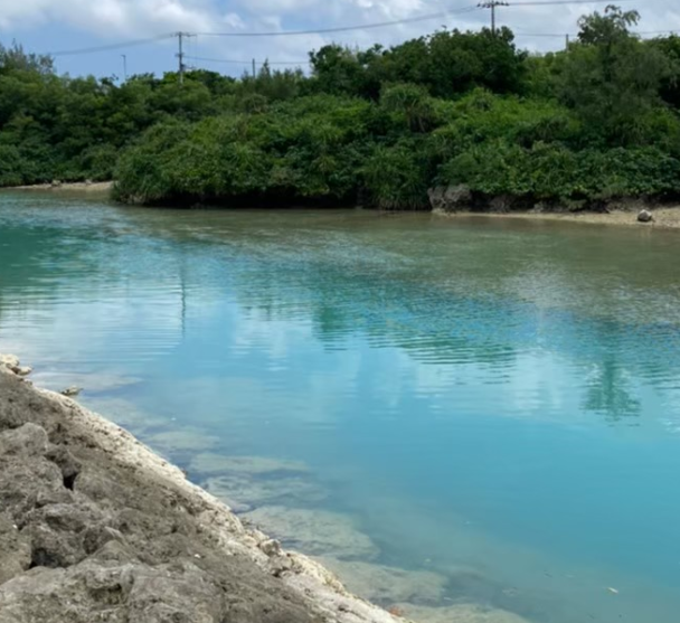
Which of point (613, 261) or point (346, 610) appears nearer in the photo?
point (346, 610)

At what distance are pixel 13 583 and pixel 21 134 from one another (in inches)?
2318

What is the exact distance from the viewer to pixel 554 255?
23265 millimetres

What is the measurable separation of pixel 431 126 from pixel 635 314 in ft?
83.9

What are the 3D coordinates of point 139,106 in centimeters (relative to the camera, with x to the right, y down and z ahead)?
(-1054, -1071, 5887)

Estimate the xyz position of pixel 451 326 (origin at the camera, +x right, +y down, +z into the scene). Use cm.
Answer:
(150, 20, 1492)

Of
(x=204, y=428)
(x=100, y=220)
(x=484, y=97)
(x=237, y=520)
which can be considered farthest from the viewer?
(x=484, y=97)

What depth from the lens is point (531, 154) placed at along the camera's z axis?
35.5 meters

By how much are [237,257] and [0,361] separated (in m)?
12.7

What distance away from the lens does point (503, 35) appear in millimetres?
47222

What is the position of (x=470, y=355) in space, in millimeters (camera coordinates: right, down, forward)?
(1532, 515, 13012)

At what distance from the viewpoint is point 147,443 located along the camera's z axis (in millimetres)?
9087

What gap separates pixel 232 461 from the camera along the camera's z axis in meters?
8.65

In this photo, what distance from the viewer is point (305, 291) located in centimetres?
1851

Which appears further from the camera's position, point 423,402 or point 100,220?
point 100,220

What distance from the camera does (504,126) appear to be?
37873mm

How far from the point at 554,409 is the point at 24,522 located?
7024mm

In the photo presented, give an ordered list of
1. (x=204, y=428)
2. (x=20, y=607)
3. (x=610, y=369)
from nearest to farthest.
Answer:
(x=20, y=607) → (x=204, y=428) → (x=610, y=369)

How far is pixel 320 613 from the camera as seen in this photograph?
461 cm

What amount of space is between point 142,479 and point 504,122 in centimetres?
3350

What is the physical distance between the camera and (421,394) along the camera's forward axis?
11.1m

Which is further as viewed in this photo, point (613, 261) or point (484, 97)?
point (484, 97)

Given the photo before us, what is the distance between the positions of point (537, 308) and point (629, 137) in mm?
20476
